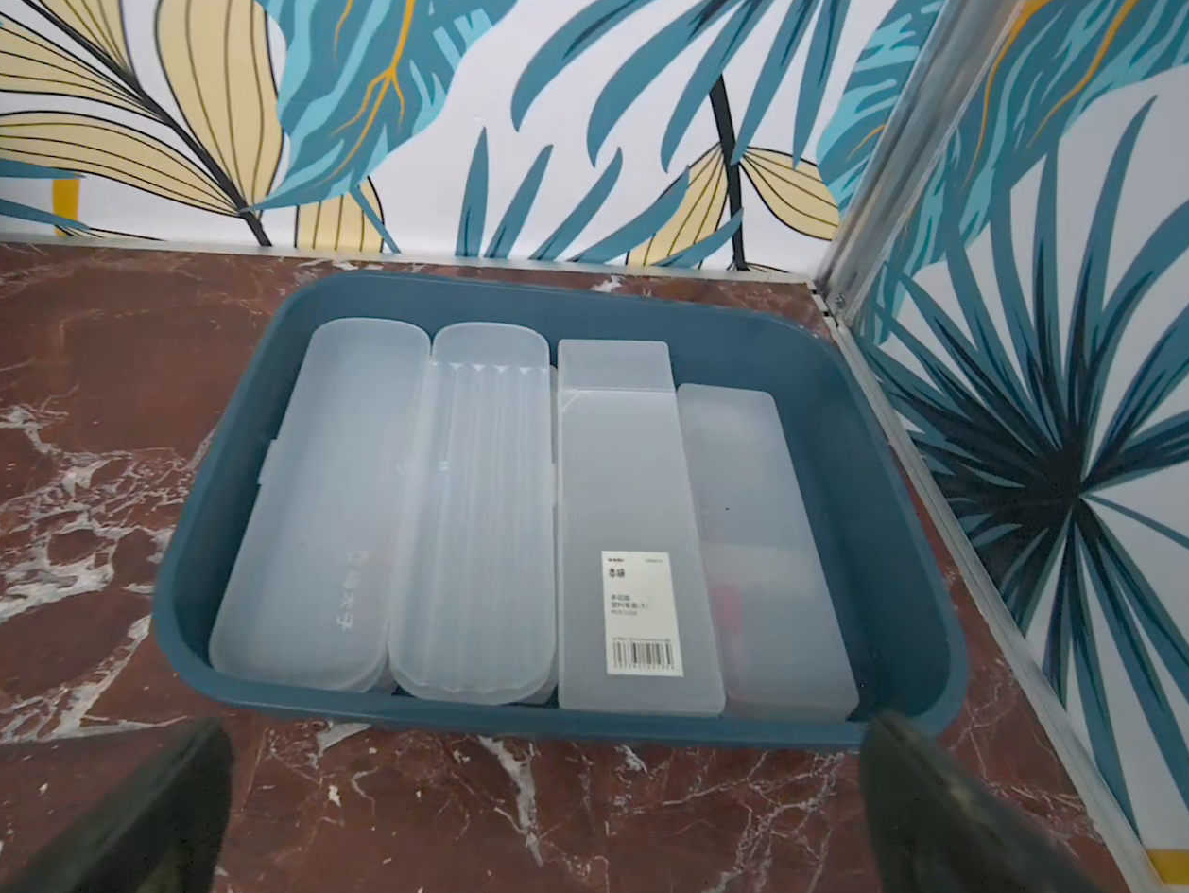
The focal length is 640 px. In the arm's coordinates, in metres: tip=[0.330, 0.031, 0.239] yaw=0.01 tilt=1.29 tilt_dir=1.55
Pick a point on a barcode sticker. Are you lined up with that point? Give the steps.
Barcode sticker: pixel (636, 610)
Spot straight below the gripper: below the picture
Gap right in the picture ≈ 0.059 m
Gap up in the picture ≈ 0.112 m
Picture right, in the arm's axes = (cos(yaw), sin(yaw)) = (cos(0.01), sin(0.01)) = (1.000, 0.010)
Picture up, in the arm's axes = (-sin(yaw), cos(yaw)) = (-0.010, 1.000)
Move = gap right × picture right + gap up × picture up = 0.059 × (1.000, 0.010) + 0.112 × (-0.010, 1.000) = (0.058, 0.113) m
Goal = tip + move = (0.330, 0.031) + (0.058, 0.113) = (0.388, 0.144) m
Length of the move = √(0.058² + 0.113²) = 0.127 m
Lined up (within 0.02 m)? 0.127 ≥ 0.02, so no
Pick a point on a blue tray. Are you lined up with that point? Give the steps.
Blue tray: pixel (887, 532)
Spot straight below the gripper: below the picture
Gap right in the picture ≈ 0.198 m
Gap up in the picture ≈ 0.162 m
Picture right, in the arm's axes = (cos(yaw), sin(yaw)) = (cos(0.01), sin(0.01)) = (1.000, 0.010)
Picture up, in the arm's axes = (-sin(yaw), cos(yaw)) = (-0.010, 1.000)
Move = gap right × picture right + gap up × picture up = 0.198 × (1.000, 0.010) + 0.162 × (-0.010, 1.000) = (0.196, 0.164) m
Goal = tip + move = (0.330, 0.031) + (0.196, 0.164) = (0.526, 0.195) m
Length of the move = √(0.196² + 0.164²) = 0.256 m
Lined up (within 0.02 m)? 0.256 ≥ 0.02, so no
